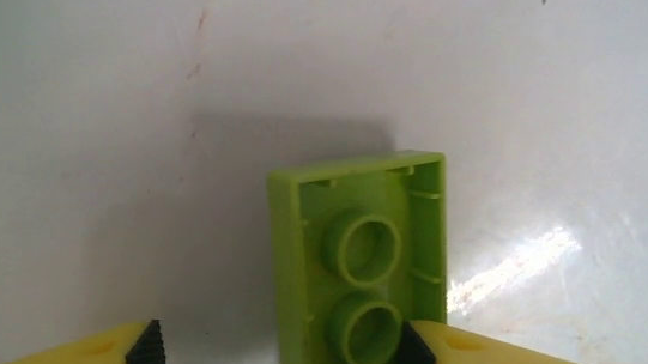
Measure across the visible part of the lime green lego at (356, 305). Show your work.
Physical size: about 3.1 cm
Edges: (278, 307), (445, 303)
Size in pixels = sqrt((445 - 278)^2 + (307 - 303)^2) = 167 px
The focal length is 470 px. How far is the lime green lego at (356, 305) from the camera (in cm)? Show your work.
Depth = focal length * physical size / size in pixels = 470 * 3.1 / 167 = 8.7 cm
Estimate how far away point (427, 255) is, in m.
0.09
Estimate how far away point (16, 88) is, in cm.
9.0
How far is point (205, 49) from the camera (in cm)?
9.0
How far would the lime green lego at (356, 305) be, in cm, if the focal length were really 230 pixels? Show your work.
Depth = focal length * physical size / size in pixels = 230 * 3.1 / 167 = 4.3 cm
